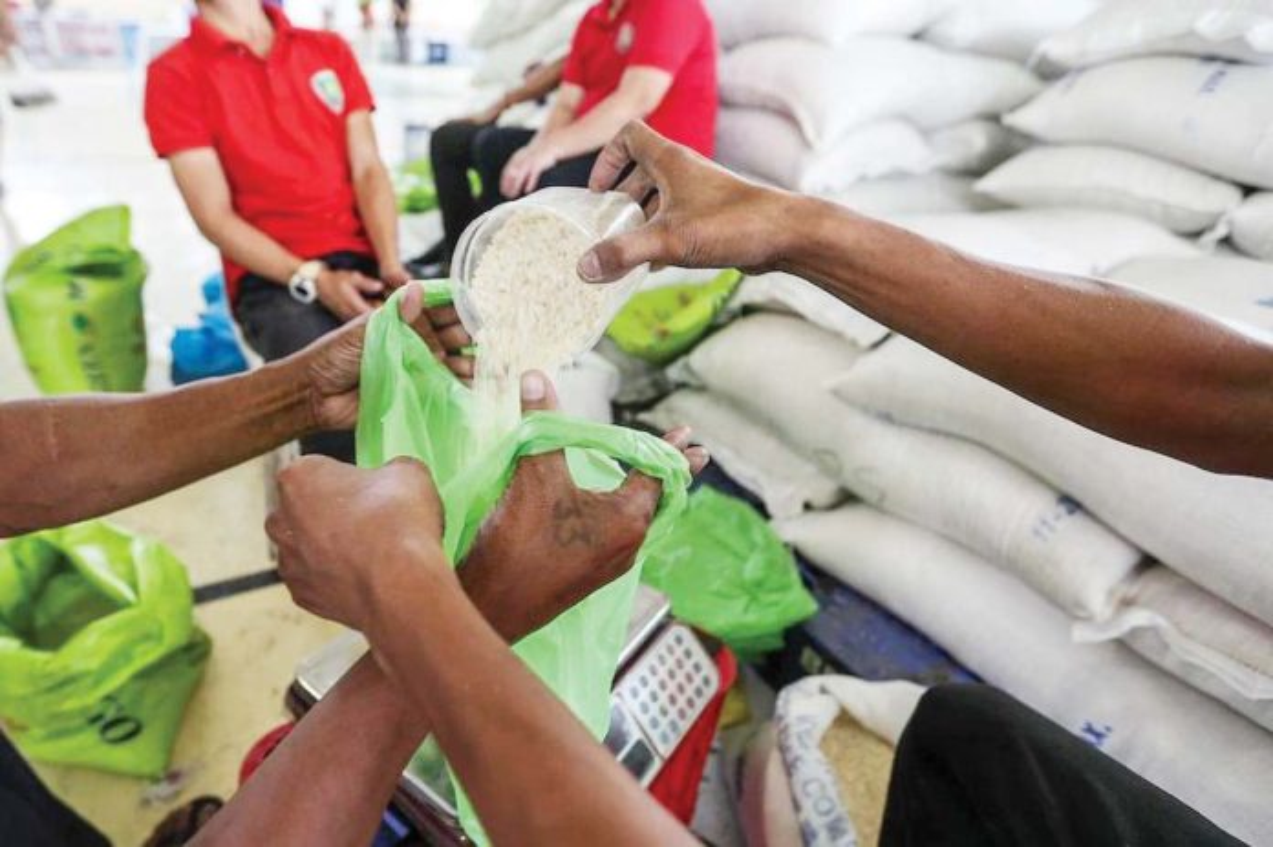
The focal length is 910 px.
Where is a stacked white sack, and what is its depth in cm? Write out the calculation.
Position in the image: (911, 461)
Opposite edges: (706, 341), (1120, 586)
Span in the image = √((1120 - 706)² + (586 - 341)²) = 481 px
True span ≈ 72.0 cm
Distance = focal length · true span / span in the image = 910 · 72.0 / 481 = 136.2 cm
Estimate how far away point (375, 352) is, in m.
0.924
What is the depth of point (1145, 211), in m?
1.604
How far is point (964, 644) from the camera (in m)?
1.294
